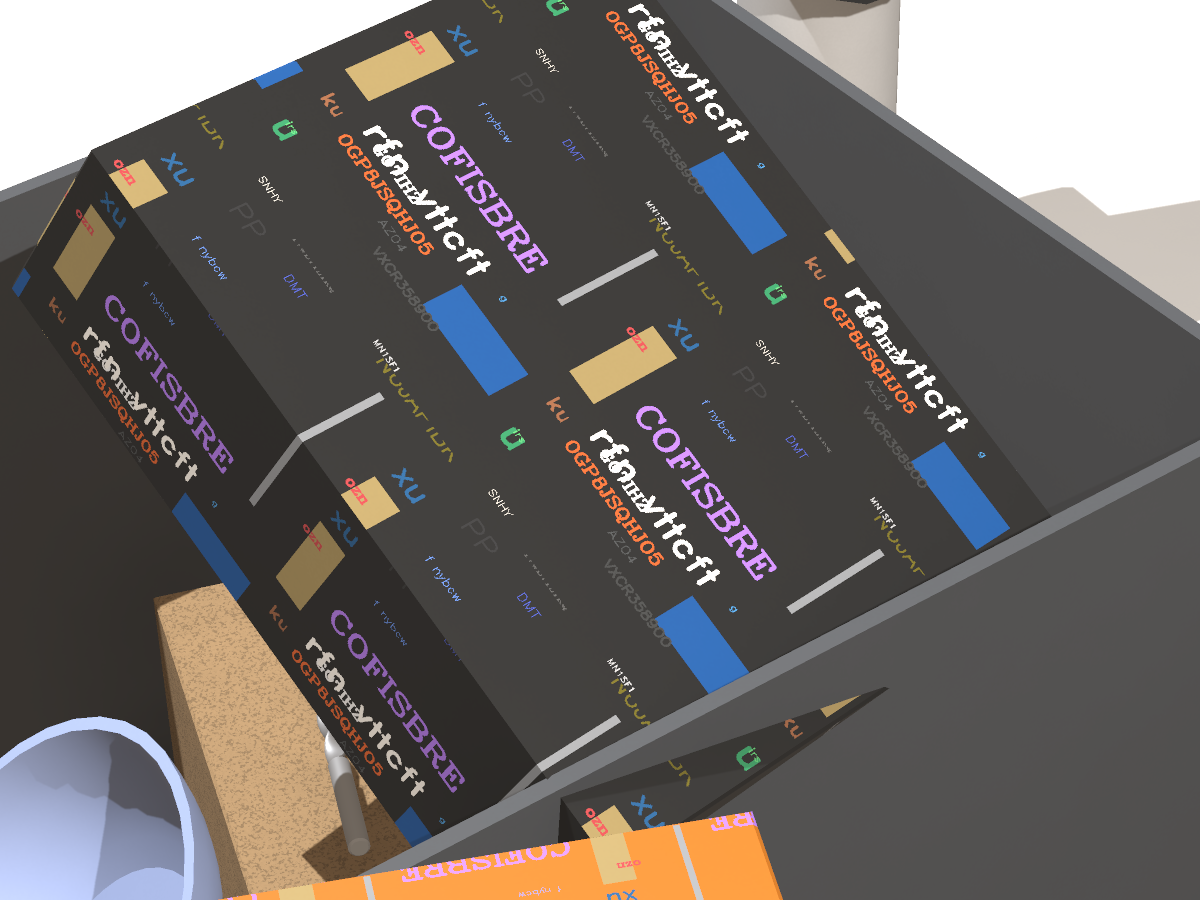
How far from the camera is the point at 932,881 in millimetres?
858

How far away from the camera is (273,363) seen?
0.778 metres

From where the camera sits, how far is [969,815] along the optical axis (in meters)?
0.853

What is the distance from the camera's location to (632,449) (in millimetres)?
807

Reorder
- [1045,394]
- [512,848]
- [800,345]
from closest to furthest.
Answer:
[512,848], [800,345], [1045,394]

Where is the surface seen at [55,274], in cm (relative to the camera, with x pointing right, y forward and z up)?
(-12.0, 81.3, 3.9)

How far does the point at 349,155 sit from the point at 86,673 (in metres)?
0.263

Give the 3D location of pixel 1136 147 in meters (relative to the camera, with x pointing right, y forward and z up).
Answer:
(0.192, 1.318, 0.108)

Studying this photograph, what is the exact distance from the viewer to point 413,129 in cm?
82.4

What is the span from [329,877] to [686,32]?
0.257 meters

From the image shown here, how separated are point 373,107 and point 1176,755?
25.4 centimetres

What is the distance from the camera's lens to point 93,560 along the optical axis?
100.5 centimetres

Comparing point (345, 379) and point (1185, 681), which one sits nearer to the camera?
point (345, 379)

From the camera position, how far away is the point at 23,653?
1007 millimetres

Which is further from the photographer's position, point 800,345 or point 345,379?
point 800,345

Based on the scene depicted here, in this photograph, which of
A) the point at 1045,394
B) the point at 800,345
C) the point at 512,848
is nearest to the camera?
the point at 512,848

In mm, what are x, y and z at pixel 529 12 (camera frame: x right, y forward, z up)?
(-16, 856, 102)

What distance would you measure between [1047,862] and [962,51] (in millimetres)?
545

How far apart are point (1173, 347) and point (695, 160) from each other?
124 millimetres

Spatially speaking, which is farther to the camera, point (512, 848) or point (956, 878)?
point (956, 878)

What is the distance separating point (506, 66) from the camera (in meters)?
0.845

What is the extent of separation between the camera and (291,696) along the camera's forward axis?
3.142ft

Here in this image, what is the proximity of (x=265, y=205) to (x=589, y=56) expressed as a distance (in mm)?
100
